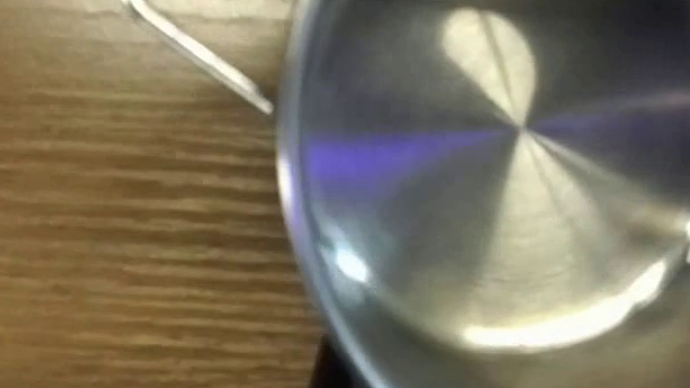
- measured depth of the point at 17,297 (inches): 7.1
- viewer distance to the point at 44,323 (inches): 7.1
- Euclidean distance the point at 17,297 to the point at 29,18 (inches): 2.2
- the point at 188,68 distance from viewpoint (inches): 6.9
